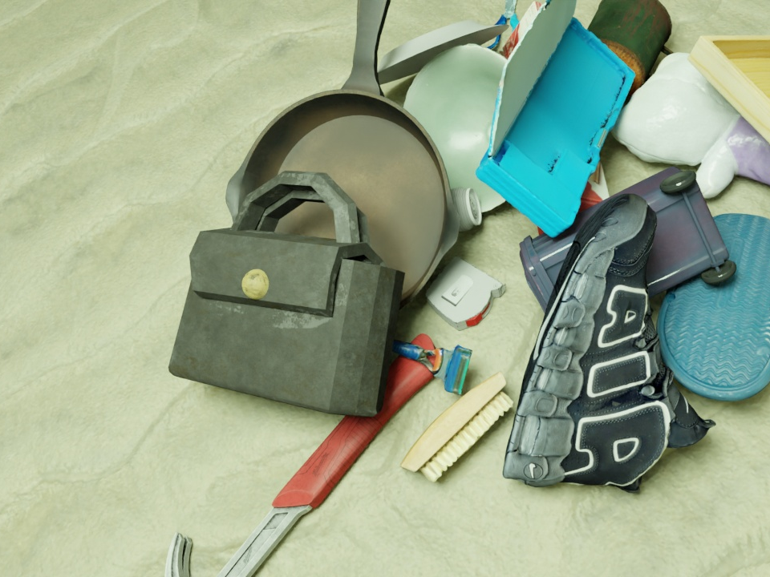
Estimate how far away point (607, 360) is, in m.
0.520
